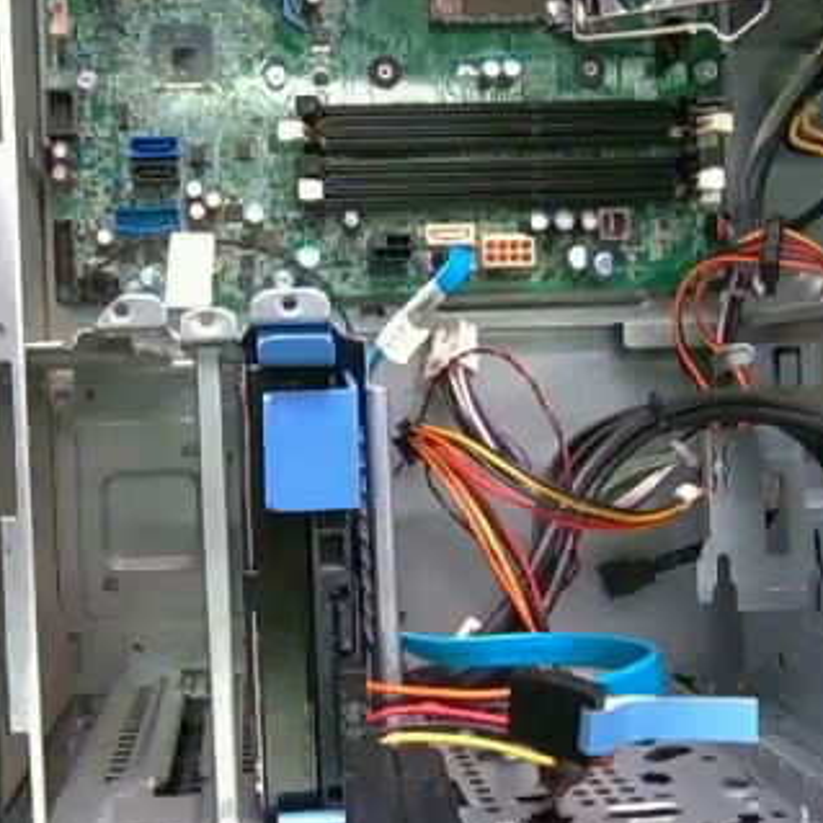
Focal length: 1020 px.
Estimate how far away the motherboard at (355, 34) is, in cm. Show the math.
Physical size ~ 23.5 cm
Opposite edges: (47, 34), (710, 34)
Apparent size = 710 - 47 = 663 px
Distance = focal length * physical size / apparent size = 1020 * 23.5 / 663 = 36.2 cm
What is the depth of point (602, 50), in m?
0.37
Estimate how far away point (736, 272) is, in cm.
35.8
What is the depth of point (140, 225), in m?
0.35
